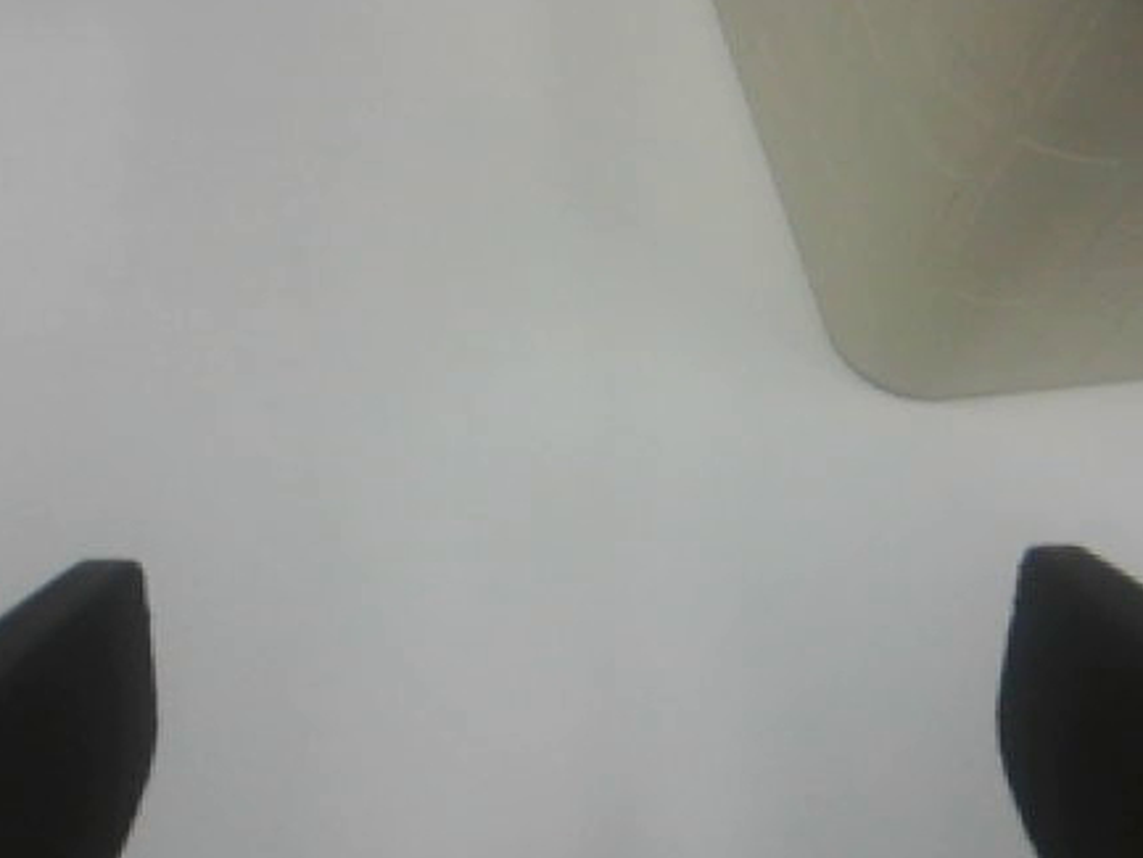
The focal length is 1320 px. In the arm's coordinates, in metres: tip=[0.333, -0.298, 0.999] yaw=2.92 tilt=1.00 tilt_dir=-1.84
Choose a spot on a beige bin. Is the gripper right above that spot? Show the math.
Beige bin: at (1049, 114)
Spot straight below the gripper: below the image
Error right in the image ~ 0.120 m
Error up in the image ~ 0.168 m
Image right, in the arm's axes = (cos(yaw), sin(yaw)) = (cos(2.92), sin(2.92)) = (-0.976, 0.220)
Image up, in the arm's axes = (-sin(yaw), cos(yaw)) = (-0.220, -0.976)
Move = error right * image right + error up * image up = 0.120 * (-0.976, 0.220) + 0.168 * (-0.220, -0.976) = (-0.154, -0.138) m
Goal = tip + move = (0.333, -0.298) + (-0.154, -0.138) = (0.179, -0.436) m
Length of the move = sqrt((-0.154)**2 + (-0.138)**2) = 0.207 m
Lined up (within 0.02 m)? 0.207 >= 0.02, so no
